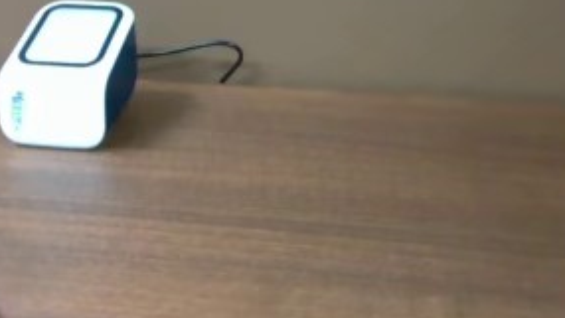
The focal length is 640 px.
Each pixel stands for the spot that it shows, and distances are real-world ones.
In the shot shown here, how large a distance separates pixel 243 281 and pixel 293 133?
0.618 ft

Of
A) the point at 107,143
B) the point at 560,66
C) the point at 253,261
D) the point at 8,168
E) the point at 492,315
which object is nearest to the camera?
the point at 492,315

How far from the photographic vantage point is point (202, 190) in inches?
18.57

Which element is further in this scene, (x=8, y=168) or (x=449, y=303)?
(x=8, y=168)

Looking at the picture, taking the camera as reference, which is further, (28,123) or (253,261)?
(28,123)

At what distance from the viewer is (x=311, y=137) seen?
54.2 centimetres

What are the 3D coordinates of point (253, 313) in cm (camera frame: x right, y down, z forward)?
(-1.6, 8.5, 36.6)

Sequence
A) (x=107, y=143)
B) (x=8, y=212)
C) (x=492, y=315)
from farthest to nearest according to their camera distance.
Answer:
1. (x=107, y=143)
2. (x=8, y=212)
3. (x=492, y=315)

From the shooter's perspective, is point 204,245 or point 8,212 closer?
point 204,245

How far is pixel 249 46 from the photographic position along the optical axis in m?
0.63

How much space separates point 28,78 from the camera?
1.649 ft

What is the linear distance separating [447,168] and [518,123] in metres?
0.11

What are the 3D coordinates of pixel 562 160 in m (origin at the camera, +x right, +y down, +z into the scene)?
(0.226, 0.001, 0.512)

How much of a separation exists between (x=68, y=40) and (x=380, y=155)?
275 millimetres

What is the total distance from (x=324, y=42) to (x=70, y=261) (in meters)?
0.33

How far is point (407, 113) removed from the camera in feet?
1.92

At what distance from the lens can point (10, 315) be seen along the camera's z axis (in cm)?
36.3

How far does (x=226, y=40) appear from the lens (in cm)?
62.6

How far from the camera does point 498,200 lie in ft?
1.52

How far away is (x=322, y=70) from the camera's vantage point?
0.63 metres

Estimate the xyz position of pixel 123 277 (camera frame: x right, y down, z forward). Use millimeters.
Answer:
(-94, 70, 391)

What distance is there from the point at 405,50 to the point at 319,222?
246mm

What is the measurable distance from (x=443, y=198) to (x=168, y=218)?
19.6cm
